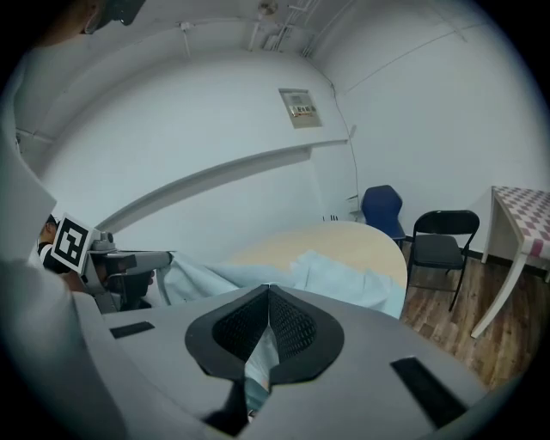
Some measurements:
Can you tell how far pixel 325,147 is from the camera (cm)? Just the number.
138.8
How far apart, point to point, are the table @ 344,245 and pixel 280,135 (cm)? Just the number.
114.4
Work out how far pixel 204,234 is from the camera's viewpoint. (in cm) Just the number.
117.8
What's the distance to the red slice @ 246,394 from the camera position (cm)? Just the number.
not in frame
